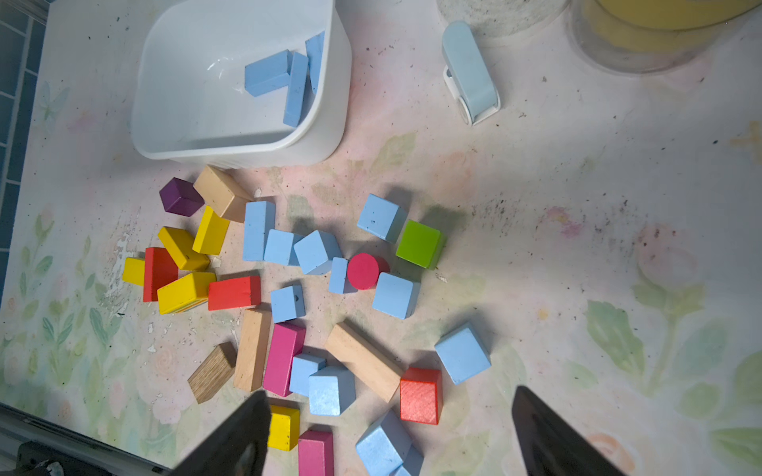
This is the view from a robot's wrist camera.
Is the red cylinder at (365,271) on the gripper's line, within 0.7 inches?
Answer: nope
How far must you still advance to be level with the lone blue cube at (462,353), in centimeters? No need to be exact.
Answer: Close to 8 centimeters.
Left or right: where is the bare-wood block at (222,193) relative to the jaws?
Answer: Should be left.
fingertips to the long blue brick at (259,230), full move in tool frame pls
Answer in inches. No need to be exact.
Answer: Move the gripper 5 inches to the left, 1 inch down and 8 inches forward.
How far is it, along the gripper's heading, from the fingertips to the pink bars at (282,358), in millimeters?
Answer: Roughly 127 millimeters ahead of the tips.
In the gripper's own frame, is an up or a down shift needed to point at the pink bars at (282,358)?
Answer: For pointing at the pink bars at (282,358), the required vertical shift in the tool frame is down.
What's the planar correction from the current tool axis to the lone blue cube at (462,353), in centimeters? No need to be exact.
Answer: The sideways and vertical offset from the gripper's axis to the lone blue cube at (462,353) is 6 centimeters to the right and 7 centimeters down.
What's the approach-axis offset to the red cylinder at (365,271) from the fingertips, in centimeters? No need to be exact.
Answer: The red cylinder at (365,271): 13 centimeters.
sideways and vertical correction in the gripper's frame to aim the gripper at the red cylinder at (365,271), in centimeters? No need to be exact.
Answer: To line the gripper up with the red cylinder at (365,271) in its own frame, it should move 2 centimeters to the left and 3 centimeters down.
